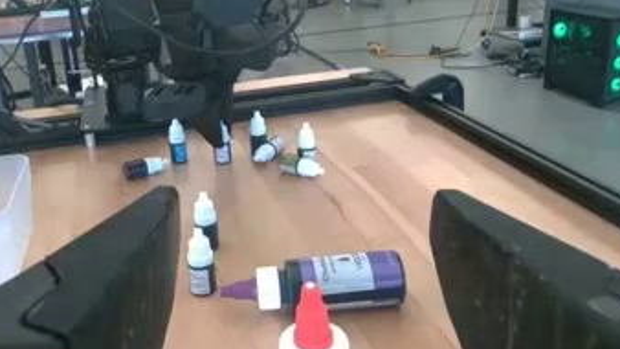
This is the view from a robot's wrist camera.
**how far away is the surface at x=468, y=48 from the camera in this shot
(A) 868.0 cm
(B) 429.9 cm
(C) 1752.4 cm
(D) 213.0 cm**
B

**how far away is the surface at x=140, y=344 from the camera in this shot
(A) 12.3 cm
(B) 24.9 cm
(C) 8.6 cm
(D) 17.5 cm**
C

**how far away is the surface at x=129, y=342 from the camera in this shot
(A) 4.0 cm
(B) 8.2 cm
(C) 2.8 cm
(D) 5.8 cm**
B

